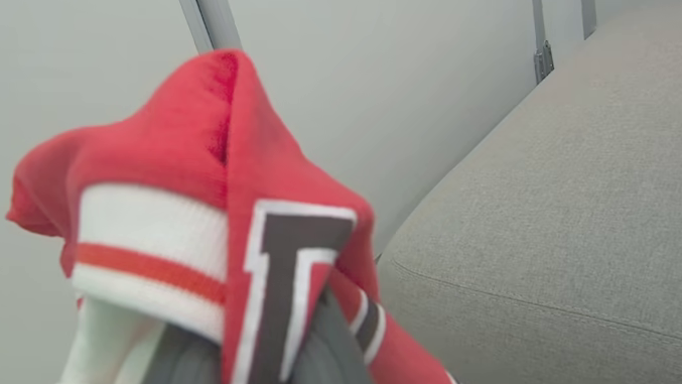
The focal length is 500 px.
Range to pixel x=552, y=91 (centimeters)? No need to be exact. Return JSON. Answer: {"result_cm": 76}
Tell which is farther away: pixel x=541, y=146 or pixel x=611, y=226. Return JSON. Answer: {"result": "pixel x=541, y=146"}
Pixel x=510, y=67 — depth (centimeters)? No need to be exact. Return JSON. Answer: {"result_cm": 142}
Depth check: which is nearer the camera, pixel x=23, y=271 or pixel x=467, y=98? Return JSON. Answer: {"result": "pixel x=23, y=271"}
Pixel x=11, y=76 — depth (centimeters)? No need to be exact. Return JSON. Answer: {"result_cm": 46}
